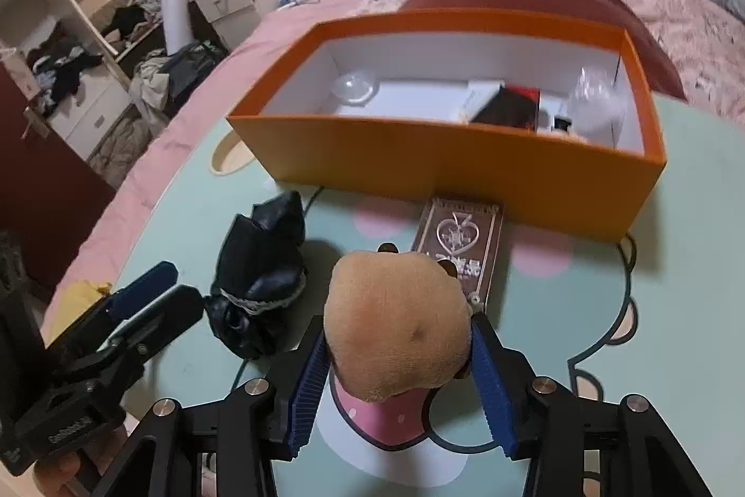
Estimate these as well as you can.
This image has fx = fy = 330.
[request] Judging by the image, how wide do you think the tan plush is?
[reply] Approximately 0.049 meters.
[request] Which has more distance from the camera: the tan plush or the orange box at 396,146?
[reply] The orange box.
